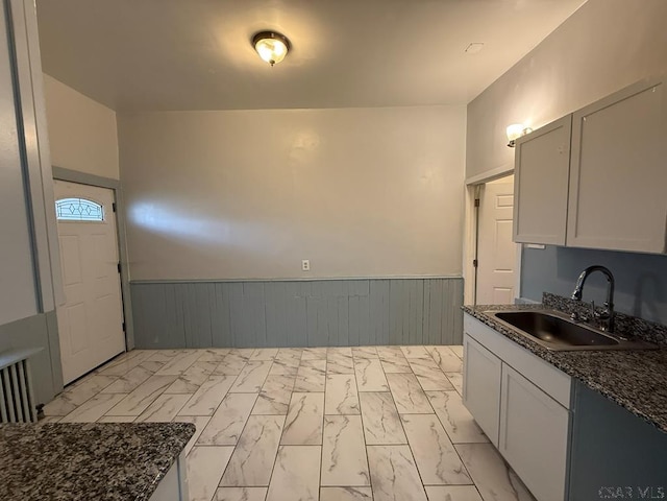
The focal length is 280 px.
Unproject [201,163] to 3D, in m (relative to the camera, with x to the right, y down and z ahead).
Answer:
(-1.59, -1.05, 3.42)

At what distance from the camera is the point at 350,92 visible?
2979 millimetres

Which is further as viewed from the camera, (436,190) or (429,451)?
(436,190)

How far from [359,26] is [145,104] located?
2593 millimetres

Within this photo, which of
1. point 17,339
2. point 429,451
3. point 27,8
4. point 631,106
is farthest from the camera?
point 17,339

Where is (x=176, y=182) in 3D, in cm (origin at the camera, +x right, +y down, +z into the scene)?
(-190, -83, 343)

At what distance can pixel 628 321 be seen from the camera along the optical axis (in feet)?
5.09

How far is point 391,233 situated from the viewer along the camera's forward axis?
11.4 ft

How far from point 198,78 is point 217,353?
2982mm

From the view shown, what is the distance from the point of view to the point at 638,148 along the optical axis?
1243 millimetres

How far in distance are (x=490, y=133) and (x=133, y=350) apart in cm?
482

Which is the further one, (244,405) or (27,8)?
(244,405)

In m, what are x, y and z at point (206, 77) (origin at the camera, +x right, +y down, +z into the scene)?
(-1.20, -1.63, 2.68)

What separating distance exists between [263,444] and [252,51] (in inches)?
117

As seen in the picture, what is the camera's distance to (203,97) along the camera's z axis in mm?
3051

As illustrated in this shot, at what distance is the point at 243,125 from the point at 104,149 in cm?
158

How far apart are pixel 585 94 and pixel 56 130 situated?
432 centimetres

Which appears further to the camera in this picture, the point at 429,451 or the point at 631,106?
the point at 429,451

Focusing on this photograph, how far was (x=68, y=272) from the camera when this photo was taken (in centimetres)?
281

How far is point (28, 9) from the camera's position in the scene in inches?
23.6

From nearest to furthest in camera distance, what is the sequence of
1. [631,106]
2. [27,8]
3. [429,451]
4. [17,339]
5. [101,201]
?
[27,8] < [631,106] < [429,451] < [17,339] < [101,201]

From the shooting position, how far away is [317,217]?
3.47 meters

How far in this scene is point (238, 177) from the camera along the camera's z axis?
343 centimetres
